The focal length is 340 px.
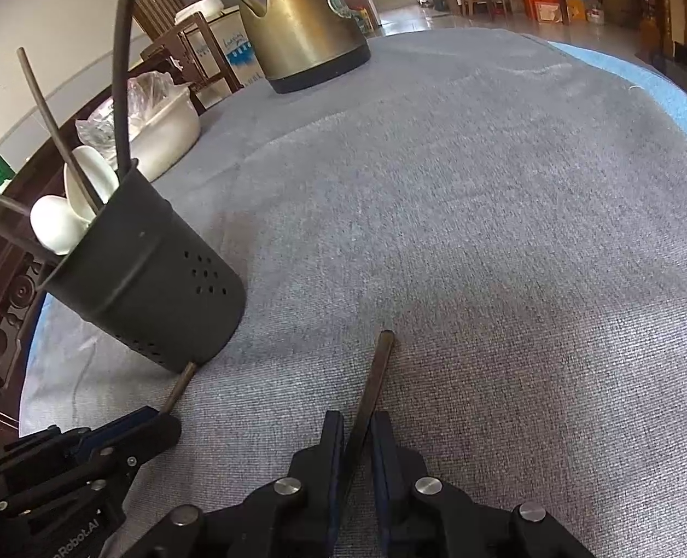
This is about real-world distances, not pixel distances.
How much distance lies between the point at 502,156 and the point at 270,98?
1.216 ft

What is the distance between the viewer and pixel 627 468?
69 mm

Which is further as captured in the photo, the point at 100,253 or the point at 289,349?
the point at 289,349

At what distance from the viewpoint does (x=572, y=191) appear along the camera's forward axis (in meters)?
0.15

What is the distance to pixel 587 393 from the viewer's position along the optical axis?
0.300 feet

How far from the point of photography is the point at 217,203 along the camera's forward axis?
10.77 inches

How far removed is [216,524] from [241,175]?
283 mm

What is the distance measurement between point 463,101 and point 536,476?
0.872 ft

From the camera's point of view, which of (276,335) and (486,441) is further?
(276,335)

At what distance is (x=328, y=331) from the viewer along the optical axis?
0.490 feet

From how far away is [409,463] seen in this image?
0.275 feet

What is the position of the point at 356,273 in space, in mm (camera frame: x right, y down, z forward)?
(6, -3, 165)

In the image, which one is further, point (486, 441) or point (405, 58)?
point (405, 58)

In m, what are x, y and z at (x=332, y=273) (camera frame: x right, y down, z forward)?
(-0.006, -0.003, 0.170)

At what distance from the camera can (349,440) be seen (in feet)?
0.38

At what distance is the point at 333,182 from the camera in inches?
8.68

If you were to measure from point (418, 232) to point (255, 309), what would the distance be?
95 mm
